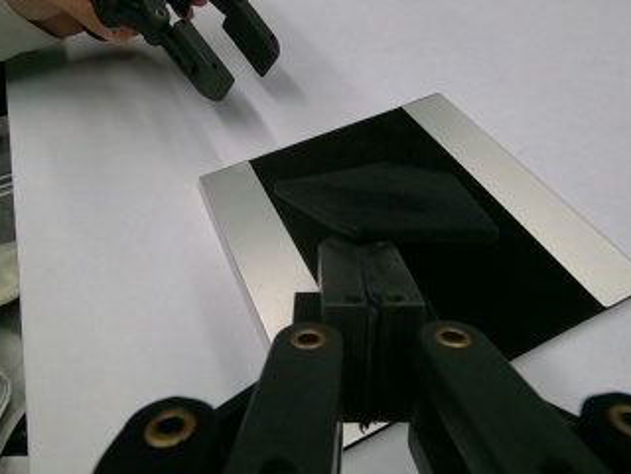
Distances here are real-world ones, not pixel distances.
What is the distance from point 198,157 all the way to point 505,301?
0.184 meters

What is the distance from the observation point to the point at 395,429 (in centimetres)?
15.9

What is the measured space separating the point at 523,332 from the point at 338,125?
0.158m

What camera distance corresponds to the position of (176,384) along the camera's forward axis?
6.84 inches

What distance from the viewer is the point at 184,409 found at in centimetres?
5.9

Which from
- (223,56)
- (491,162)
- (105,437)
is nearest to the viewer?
(105,437)

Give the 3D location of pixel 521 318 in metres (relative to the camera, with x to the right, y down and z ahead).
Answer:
(0.086, 0.034, 0.178)

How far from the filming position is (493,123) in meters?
0.258

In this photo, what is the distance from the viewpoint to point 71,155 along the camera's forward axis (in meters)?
0.262

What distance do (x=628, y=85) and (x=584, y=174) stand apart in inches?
3.77

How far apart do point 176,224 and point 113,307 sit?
0.052 m

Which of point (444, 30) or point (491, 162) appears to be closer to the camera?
point (491, 162)

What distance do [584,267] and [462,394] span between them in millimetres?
169

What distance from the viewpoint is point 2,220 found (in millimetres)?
1111

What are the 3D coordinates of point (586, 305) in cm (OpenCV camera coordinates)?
(11.5, 2.9, 18.0)

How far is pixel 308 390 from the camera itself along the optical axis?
0.059 m

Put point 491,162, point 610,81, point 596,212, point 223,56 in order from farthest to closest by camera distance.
1. point 223,56
2. point 610,81
3. point 491,162
4. point 596,212

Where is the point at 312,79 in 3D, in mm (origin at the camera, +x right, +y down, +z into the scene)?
(-2, -108, 296)

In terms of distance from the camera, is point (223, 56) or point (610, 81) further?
point (223, 56)

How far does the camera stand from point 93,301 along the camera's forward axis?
199 mm

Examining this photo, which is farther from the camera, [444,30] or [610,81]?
[444,30]

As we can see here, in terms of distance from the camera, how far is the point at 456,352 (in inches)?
2.63

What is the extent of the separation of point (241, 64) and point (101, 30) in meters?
0.092
